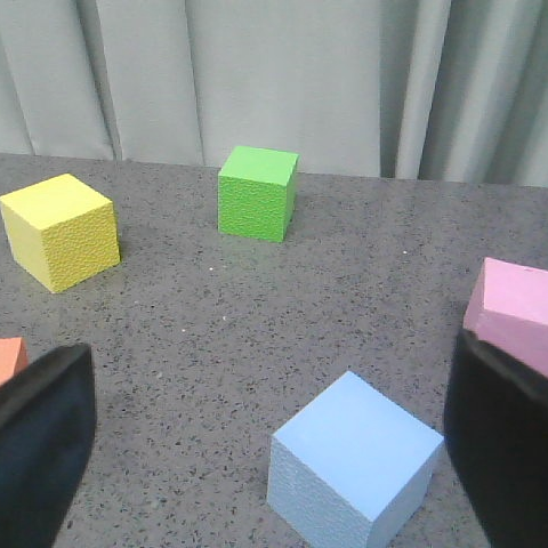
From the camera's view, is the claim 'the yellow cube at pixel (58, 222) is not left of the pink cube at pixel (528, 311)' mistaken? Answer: Yes.
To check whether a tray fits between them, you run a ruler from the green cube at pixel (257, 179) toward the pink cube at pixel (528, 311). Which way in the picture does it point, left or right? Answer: Right.
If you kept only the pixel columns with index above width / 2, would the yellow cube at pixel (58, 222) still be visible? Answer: No.
